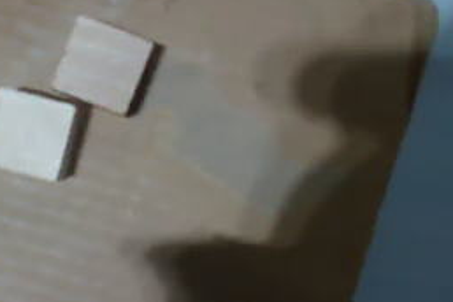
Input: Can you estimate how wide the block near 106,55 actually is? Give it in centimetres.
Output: 2.9
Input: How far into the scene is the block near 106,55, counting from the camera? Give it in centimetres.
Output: 29.6
